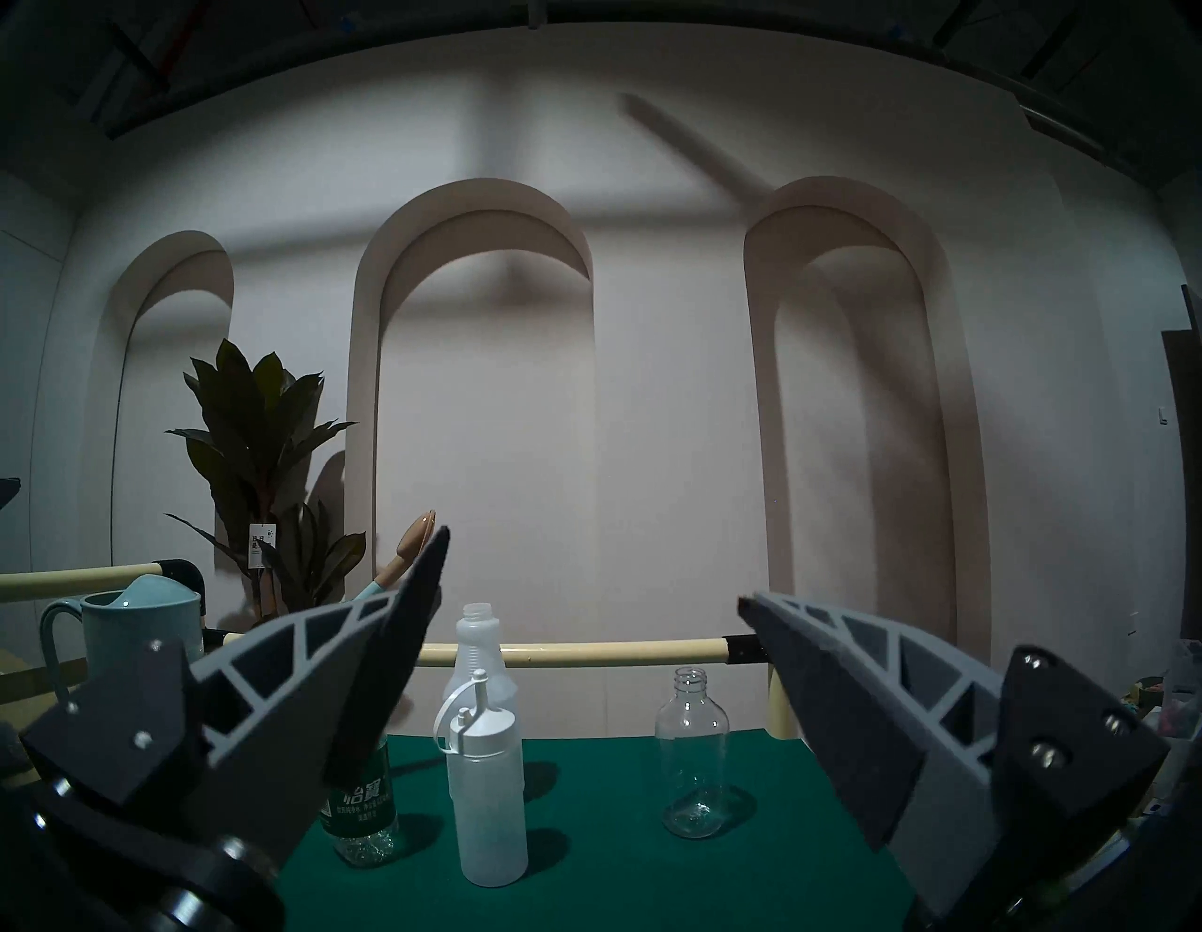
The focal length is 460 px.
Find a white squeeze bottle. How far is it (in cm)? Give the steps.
Position in the image: (481, 749)
Endpoints: (448, 785), (522, 770)
Size in pixels = sqrt((522 - 448)^2 + (785 - 770)^2) = 76 px
Actual size ≈ 5.3 cm
Depth = focal length * actual size / size in pixels = 460 * 5.3 / 76 = 32.1 cm
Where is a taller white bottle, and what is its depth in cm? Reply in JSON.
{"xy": [477, 632], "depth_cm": 41.2}
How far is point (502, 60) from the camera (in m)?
1.550
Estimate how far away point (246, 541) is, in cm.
118.0
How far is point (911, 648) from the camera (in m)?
0.076
